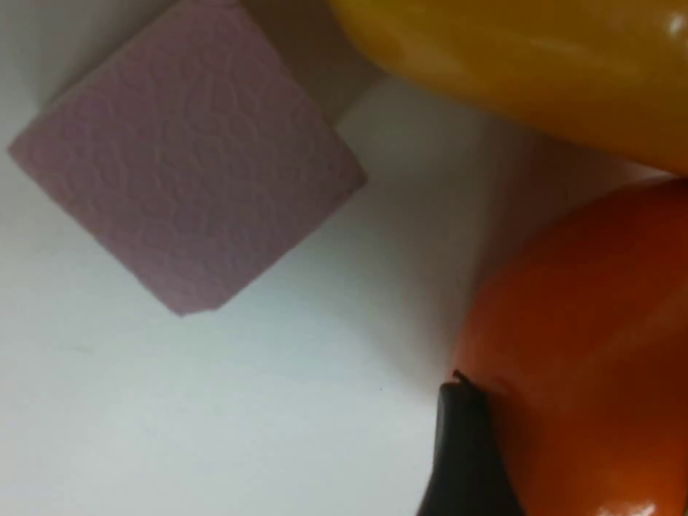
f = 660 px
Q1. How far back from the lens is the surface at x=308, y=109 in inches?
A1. 3.6 inches.

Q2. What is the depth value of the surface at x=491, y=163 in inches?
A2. 5.5 inches.

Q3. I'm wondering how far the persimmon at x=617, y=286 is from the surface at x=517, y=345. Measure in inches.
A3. 0.7 inches.

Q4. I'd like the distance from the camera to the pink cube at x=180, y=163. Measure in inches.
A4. 3.5 inches.

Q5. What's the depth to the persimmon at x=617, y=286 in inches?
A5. 4.0 inches.

